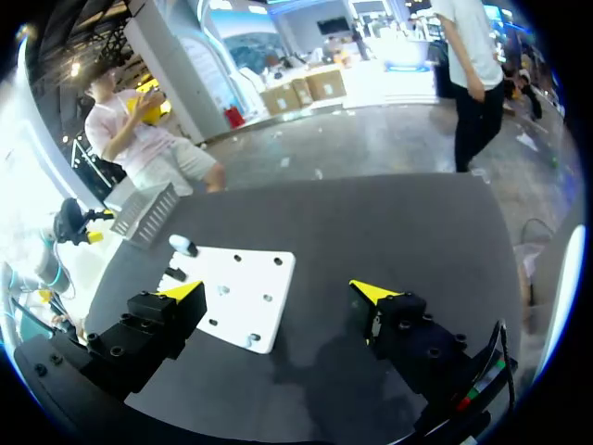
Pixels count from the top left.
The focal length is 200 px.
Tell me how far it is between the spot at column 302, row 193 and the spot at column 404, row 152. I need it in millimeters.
1482 millimeters
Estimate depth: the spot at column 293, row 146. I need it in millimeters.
2140 millimeters
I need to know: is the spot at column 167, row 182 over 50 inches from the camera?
no
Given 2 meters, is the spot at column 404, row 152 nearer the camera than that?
yes
